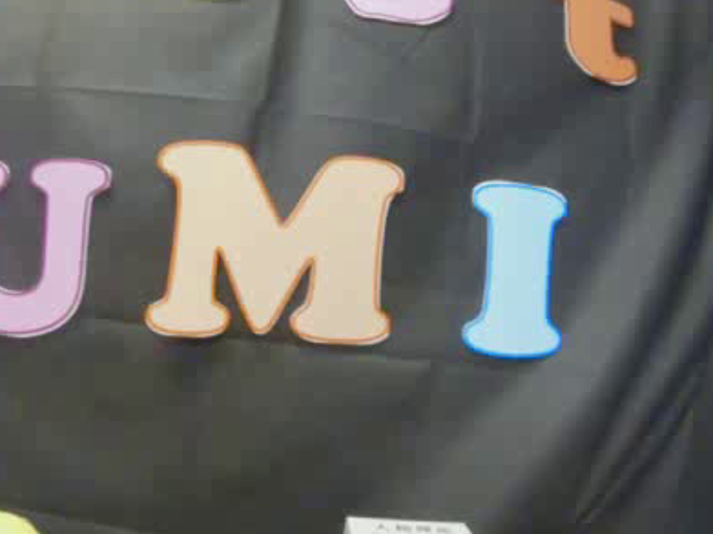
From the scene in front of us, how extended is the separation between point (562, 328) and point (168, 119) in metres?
0.730

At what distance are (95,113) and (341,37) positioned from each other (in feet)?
1.365

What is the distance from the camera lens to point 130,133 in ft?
2.775

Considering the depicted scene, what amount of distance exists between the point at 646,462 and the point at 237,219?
2.865 ft

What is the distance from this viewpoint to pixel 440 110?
0.938m

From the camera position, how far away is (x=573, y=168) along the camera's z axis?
977mm

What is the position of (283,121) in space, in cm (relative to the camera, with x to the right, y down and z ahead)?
(-10.4, -25.9, 89.0)

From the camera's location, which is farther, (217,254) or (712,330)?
(712,330)

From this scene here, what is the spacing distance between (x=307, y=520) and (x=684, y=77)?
3.964ft

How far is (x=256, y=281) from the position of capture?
0.862 meters

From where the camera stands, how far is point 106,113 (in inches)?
33.14

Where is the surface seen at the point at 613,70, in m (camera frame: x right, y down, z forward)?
(0.501, -0.440, 1.017)

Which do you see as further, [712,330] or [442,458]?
[712,330]

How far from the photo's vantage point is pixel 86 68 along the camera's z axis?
84.2 centimetres

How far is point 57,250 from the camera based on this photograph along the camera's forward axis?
0.813 m

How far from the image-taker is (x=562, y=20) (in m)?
1.005

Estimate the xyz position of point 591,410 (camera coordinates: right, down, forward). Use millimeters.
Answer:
(404, 261, 927)

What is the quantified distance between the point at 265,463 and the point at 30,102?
2.477 ft

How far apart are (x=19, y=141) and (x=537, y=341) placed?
0.903 m

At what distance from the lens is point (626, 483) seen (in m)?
0.956
